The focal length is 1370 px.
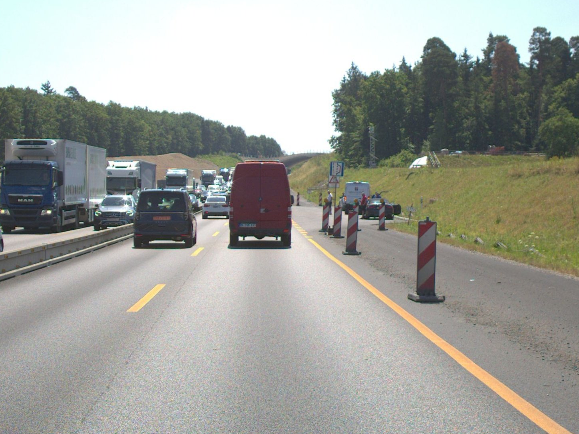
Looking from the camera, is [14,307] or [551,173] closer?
[14,307]

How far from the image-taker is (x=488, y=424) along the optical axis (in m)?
9.44

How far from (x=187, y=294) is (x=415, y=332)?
6799 mm

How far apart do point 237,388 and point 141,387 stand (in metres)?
0.79

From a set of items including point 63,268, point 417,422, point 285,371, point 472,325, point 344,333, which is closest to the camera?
point 417,422

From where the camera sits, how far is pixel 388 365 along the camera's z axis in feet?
41.8

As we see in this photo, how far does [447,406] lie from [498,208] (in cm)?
5600

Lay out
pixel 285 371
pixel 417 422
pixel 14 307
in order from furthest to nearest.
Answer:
pixel 14 307, pixel 285 371, pixel 417 422

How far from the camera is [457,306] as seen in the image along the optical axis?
65.2 ft

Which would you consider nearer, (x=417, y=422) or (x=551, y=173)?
(x=417, y=422)

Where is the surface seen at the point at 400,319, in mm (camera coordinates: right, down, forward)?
(1449, 1330, 17945)

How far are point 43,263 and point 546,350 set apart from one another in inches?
633

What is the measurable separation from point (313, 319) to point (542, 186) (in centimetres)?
4682

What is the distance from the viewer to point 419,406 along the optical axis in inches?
409

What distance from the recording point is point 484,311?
19066 mm

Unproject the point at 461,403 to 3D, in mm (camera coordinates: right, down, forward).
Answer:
(1311, 1412, 10481)

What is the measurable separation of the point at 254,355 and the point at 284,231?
28.4 m

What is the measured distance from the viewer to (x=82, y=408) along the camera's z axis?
9.98 metres

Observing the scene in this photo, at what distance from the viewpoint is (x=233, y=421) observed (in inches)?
374

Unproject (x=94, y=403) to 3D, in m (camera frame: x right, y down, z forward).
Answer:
(-1.46, 1.39, 10.22)

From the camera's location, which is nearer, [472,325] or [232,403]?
[232,403]

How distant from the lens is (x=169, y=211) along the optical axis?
40.9 m

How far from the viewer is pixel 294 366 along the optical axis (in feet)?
41.5
